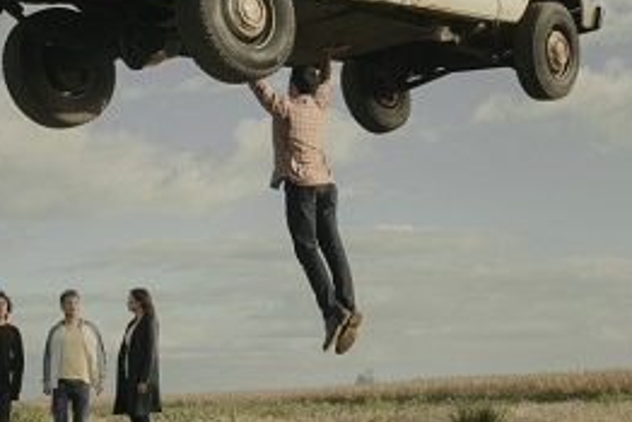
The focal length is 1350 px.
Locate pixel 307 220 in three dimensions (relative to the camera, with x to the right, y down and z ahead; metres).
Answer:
(-0.05, 0.05, 7.43)

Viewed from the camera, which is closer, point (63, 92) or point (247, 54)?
point (247, 54)

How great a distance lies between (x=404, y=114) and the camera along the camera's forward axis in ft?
32.3

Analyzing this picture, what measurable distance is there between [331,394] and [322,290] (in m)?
45.7

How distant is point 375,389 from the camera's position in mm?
53654

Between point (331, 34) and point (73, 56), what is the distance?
5.26 feet

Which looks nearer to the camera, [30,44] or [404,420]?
[30,44]

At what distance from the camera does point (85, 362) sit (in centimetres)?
1452

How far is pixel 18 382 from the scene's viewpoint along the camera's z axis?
15300 millimetres

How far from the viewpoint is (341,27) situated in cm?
834

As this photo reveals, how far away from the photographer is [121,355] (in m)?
14.9

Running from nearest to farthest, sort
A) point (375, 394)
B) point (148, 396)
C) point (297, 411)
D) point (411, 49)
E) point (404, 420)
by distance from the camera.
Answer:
point (411, 49), point (148, 396), point (404, 420), point (297, 411), point (375, 394)

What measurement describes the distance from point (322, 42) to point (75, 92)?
1.59 meters

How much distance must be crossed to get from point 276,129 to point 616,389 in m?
33.1

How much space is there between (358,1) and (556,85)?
80.6 inches

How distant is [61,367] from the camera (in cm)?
1453

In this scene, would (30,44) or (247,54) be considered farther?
(30,44)

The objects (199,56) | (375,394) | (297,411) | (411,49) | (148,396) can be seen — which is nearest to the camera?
(199,56)

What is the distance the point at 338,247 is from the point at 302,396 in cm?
4539

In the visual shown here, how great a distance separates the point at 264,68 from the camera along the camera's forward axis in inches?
268

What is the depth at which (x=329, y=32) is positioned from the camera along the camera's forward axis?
8.40 meters

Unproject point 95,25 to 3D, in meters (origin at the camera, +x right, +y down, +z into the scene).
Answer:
(-1.34, -1.13, 8.16)

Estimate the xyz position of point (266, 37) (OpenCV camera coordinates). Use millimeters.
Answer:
(-255, -895, 6940)
